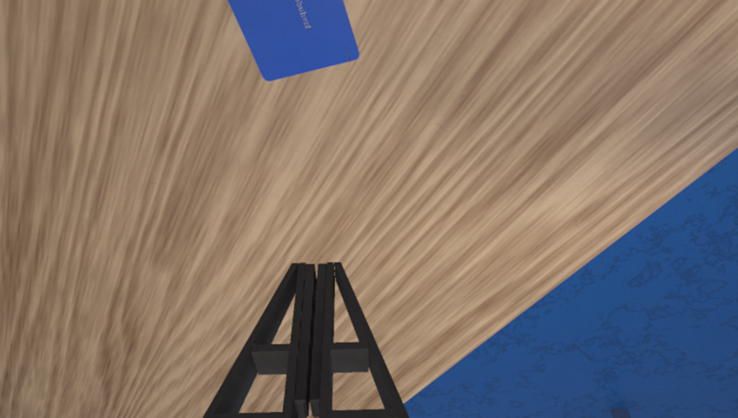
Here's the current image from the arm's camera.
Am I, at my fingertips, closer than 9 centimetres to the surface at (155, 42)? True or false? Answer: False.
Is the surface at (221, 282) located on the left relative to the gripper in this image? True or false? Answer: True.
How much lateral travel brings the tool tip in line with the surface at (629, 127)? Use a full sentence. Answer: With respect to the gripper tips, the lateral displacement of the surface at (629, 127) is 16.0 centimetres right.
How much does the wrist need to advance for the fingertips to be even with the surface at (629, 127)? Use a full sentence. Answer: The approach depth from the fingertips to the surface at (629, 127) is about 15.1 centimetres.
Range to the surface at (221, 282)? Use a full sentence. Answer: The camera is separated from the surface at (221, 282) by 38.2 centimetres.
